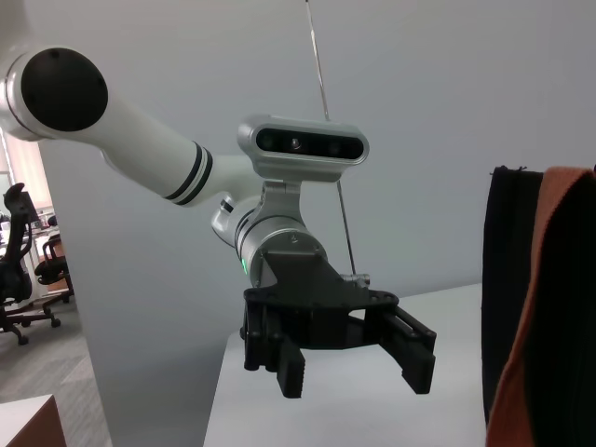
| point [333, 46] camera distance | 77 centimetres |
| point [83, 405] depth from viewpoint | 228 centimetres |
| estimated 3D distance, point [333, 46] to point [68, 359] | 265 centimetres |
| point [518, 142] depth estimate | 81 centimetres |
